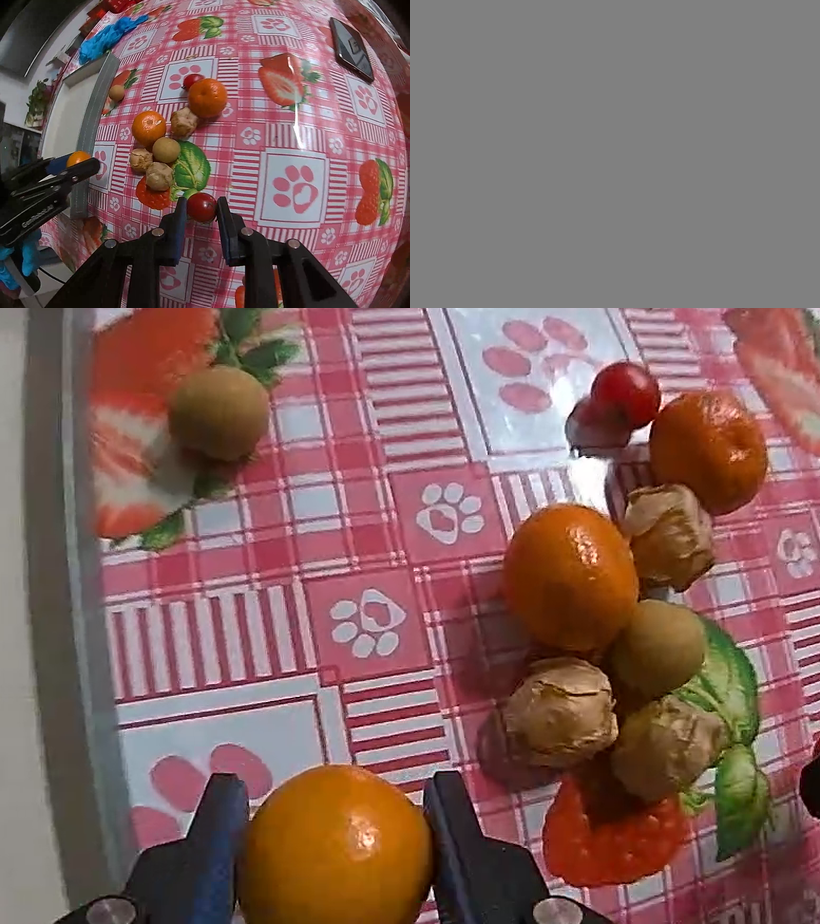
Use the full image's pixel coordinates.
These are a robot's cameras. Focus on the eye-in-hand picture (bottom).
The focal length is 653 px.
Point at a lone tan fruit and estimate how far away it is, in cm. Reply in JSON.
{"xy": [216, 411], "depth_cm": 16.4}
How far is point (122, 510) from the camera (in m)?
0.176
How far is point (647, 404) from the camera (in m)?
0.179
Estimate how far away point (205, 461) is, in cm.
18.2
